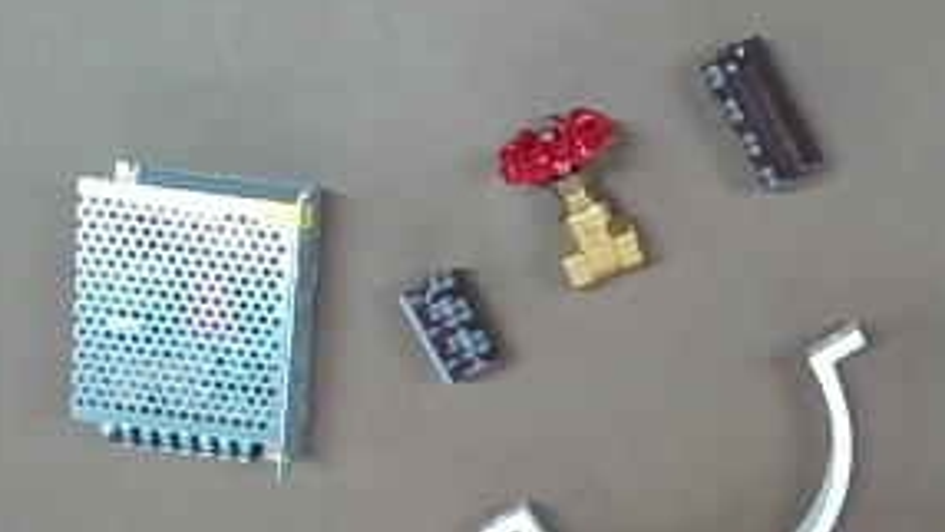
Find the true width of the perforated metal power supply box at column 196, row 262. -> ~0.104 m.
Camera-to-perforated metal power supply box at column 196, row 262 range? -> ~0.561 m.
